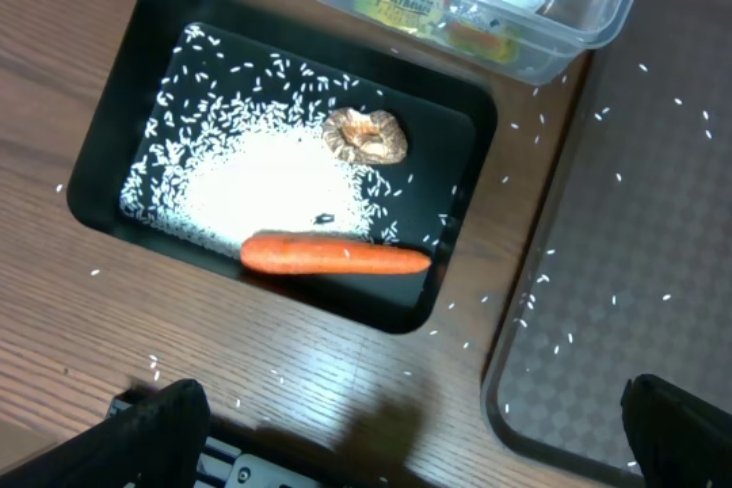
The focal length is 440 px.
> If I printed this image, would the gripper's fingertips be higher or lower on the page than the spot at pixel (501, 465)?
Higher
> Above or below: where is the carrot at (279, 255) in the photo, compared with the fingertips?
Above
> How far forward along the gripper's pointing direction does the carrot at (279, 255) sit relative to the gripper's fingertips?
About 21.2 cm
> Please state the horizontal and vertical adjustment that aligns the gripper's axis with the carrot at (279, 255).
Left 9.9 cm and down 7.5 cm
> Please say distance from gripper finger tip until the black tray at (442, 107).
About 29.2 cm
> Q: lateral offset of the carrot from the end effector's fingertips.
Left 9.9 cm
